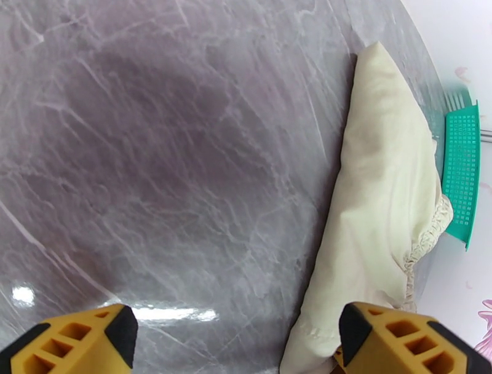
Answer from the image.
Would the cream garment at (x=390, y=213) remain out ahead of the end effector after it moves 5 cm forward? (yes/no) yes
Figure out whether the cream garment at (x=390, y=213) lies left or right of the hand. right
